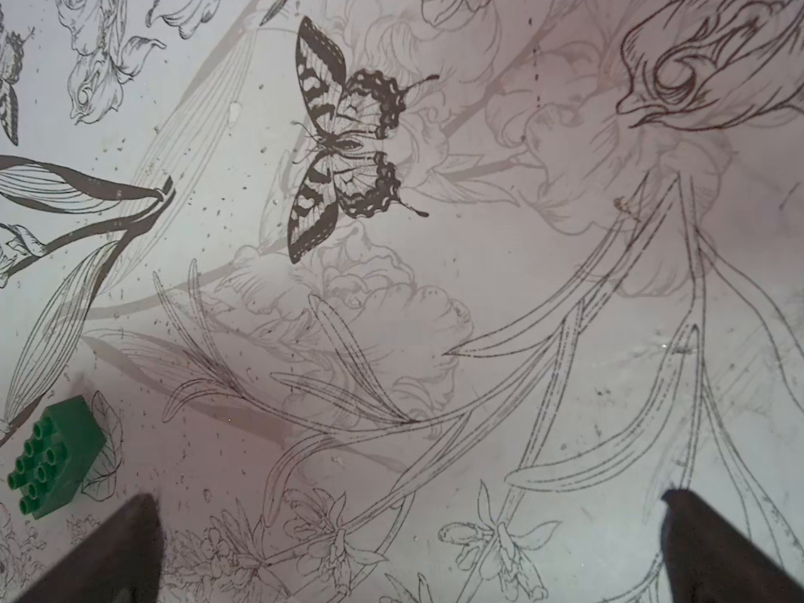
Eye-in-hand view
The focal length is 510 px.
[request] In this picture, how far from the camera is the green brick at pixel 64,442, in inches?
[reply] Roughly 11 inches.
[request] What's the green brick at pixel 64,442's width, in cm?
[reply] 4 centimetres, roughly.
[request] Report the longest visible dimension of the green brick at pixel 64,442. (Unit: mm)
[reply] About 69 millimetres.
